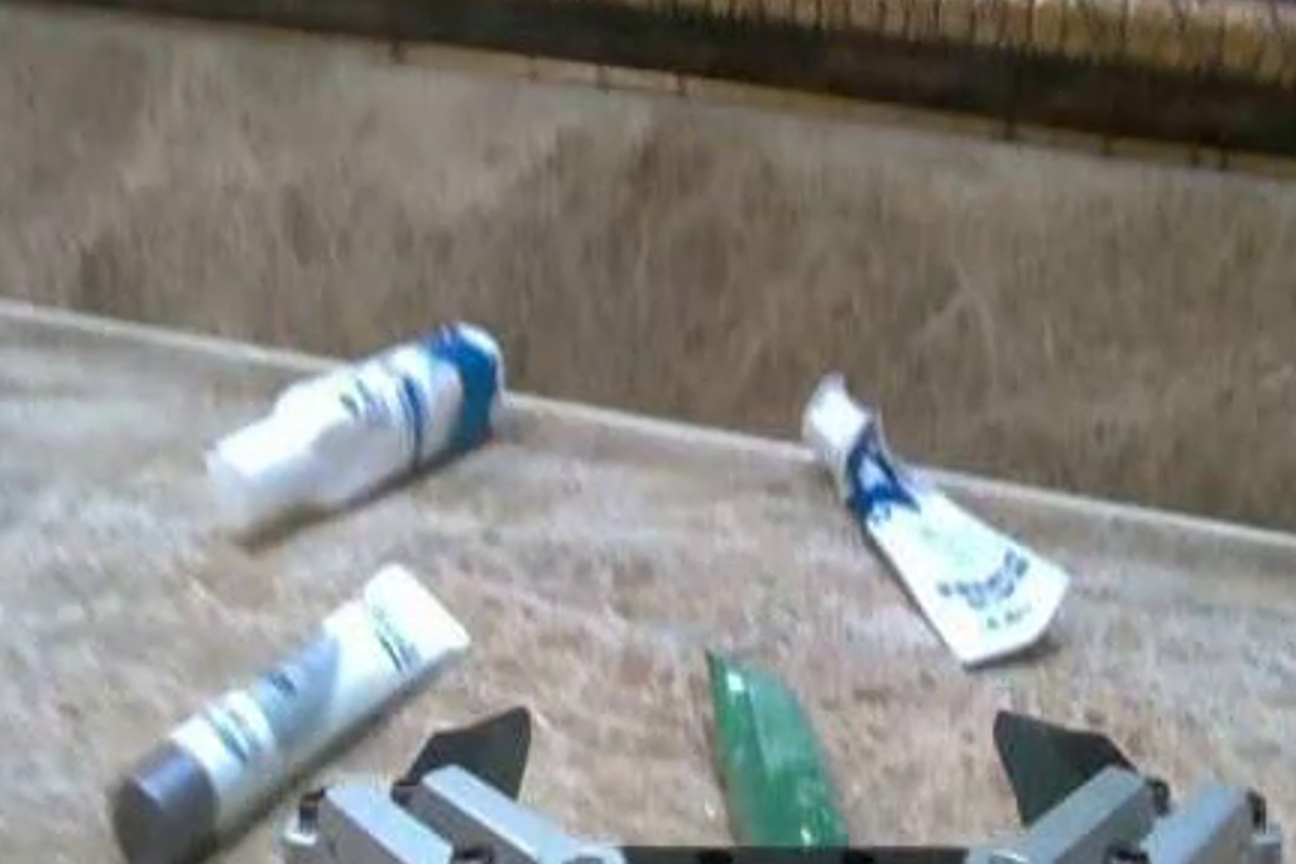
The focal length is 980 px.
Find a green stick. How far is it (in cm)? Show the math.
Pixel: (766, 751)
Opposite edges: (714, 763), (816, 739)
Apparent size = √((816 - 714)² + (763 - 739)²) = 105 px
Physical size ≈ 2.9 cm
Distance from the camera = focal length · physical size / apparent size = 980 · 2.9 / 105 = 27.1 cm
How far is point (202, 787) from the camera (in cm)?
24.0
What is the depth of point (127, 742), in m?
0.277
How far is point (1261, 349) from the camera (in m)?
0.442
